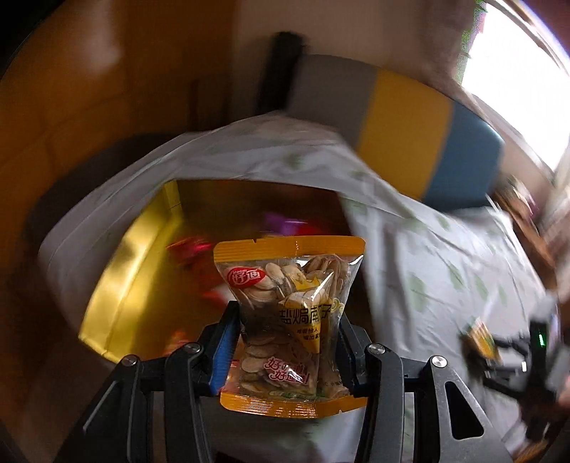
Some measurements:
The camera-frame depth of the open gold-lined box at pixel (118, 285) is 19.8cm.
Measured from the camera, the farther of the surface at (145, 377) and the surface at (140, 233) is the surface at (140, 233).
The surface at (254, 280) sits 9.7cm from the camera.
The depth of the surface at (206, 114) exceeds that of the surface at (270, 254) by 95.2cm.
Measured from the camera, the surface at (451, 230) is 40.9cm away.
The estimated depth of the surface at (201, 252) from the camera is 26.2cm.
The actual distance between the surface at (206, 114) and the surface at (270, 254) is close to 131.6cm.
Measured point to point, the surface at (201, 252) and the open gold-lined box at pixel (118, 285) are 11.6cm apart.
